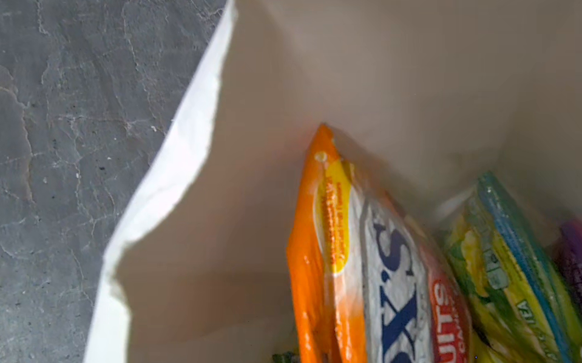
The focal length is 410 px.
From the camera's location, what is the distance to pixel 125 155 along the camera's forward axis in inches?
12.11

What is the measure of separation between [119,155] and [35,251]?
78 millimetres

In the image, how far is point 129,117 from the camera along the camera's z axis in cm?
32.0

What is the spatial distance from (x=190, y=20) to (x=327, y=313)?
1.042 feet

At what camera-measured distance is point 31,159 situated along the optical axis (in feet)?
0.967

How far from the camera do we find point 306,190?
109mm

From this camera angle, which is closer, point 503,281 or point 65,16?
point 503,281

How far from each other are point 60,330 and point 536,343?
26.0 centimetres

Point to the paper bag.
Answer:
[347,43]

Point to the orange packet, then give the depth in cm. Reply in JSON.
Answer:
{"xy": [400, 332], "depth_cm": 10.2}

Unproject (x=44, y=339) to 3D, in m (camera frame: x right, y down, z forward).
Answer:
(-0.144, 0.089, 0.251)

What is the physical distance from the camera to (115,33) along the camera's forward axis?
347mm

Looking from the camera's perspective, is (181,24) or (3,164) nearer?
(3,164)

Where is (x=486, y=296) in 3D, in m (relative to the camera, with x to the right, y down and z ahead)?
(0.081, 0.044, 0.155)

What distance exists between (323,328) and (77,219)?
0.237 metres

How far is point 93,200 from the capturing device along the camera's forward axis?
0.952 ft

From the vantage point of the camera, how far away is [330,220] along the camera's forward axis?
0.344 feet

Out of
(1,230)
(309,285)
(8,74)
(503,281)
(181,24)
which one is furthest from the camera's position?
(181,24)

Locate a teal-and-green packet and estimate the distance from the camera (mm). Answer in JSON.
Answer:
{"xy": [516, 268], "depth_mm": 150}

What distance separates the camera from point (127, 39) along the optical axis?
0.346 m
